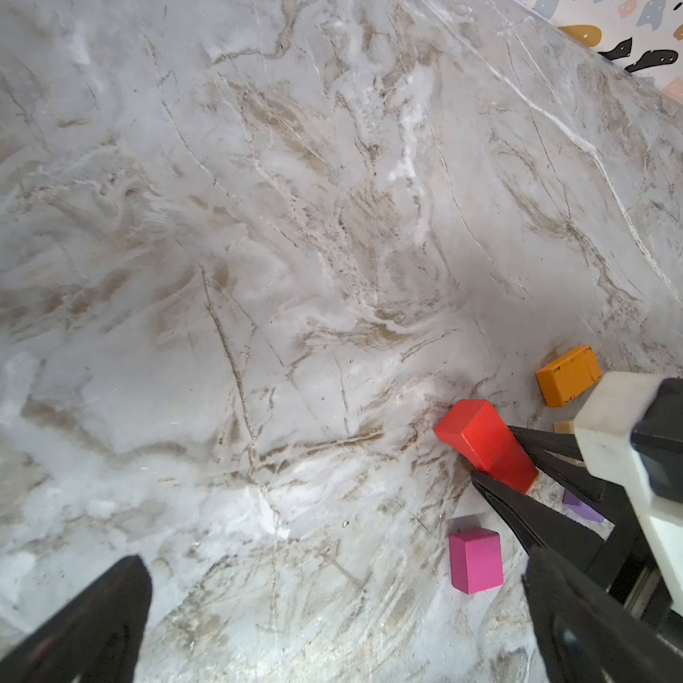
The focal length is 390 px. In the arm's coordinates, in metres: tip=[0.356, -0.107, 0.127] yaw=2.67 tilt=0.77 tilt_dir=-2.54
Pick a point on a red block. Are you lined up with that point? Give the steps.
Red block: pixel (472, 431)
Spot straight below the gripper: (239, 505)
Offset right in the picture ≈ 0.131 m
Offset up in the picture ≈ 0.035 m
Picture right, in the arm's axes = (cos(yaw), sin(yaw)) = (cos(2.67), sin(2.67)) = (-0.891, 0.454)
Picture up, in the arm's axes = (-sin(yaw), cos(yaw)) = (-0.454, -0.891)
Move = offset right × picture right + offset up × picture up = 0.131 × (-0.891, 0.454) + 0.035 × (-0.454, -0.891) = (-0.133, 0.028) m
New position = tip + move = (0.356, -0.107) + (-0.133, 0.028) = (0.223, -0.079) m
Distance to move = √((-0.133)² + 0.028²) = 0.136 m
Lined up (within 0.02 m)? 0.136 ≥ 0.02, so no
